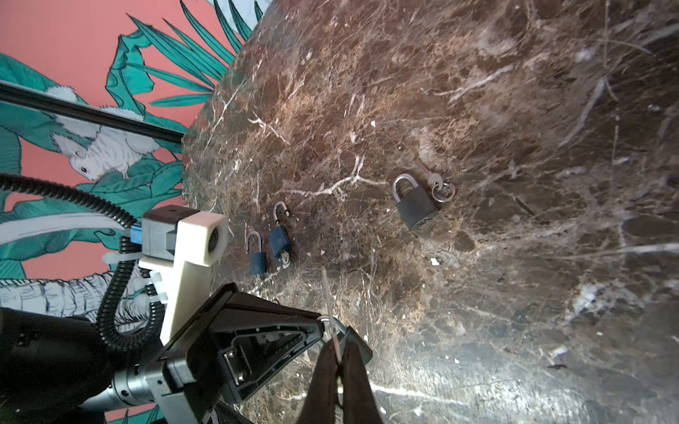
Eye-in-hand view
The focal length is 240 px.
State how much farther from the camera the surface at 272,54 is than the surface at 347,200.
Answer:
Around 138 mm, I think.
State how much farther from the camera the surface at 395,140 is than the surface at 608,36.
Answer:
Around 101 mm, I think.
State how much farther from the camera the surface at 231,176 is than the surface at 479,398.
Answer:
Around 342 mm, I think.
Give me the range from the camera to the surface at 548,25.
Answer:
I'd estimate 172 mm.
